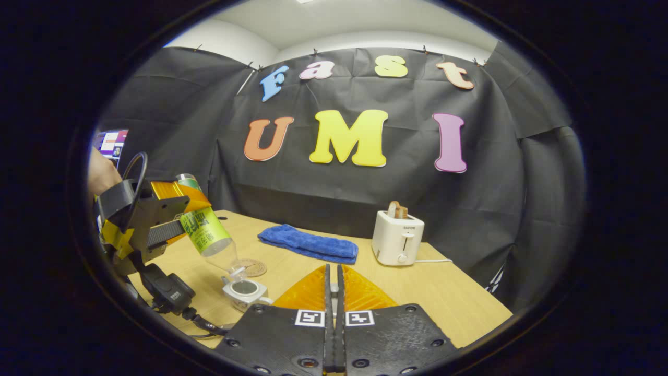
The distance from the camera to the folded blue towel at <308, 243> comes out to 52.8 centimetres.
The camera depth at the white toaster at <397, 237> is 43.5 centimetres.
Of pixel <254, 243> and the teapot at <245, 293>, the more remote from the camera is pixel <254, 243>.
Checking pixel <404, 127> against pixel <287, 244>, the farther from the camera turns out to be pixel <404, 127>.
